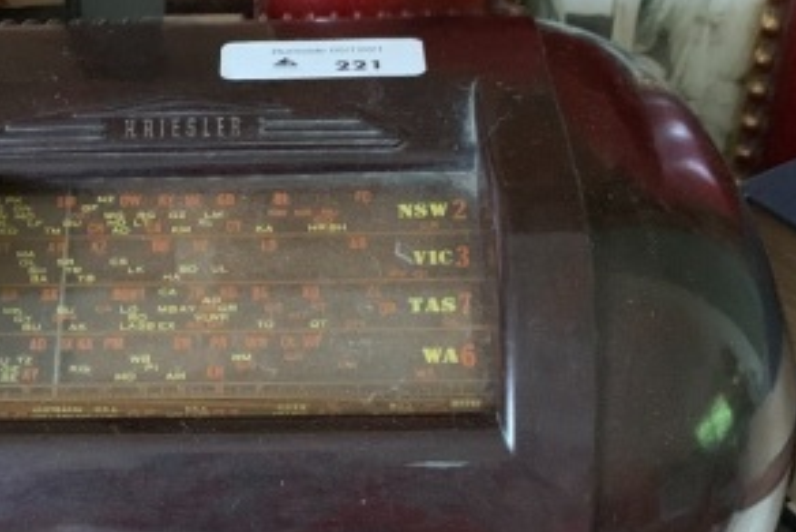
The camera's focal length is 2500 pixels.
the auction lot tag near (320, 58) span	6.1 cm
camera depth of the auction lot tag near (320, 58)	74.2 cm
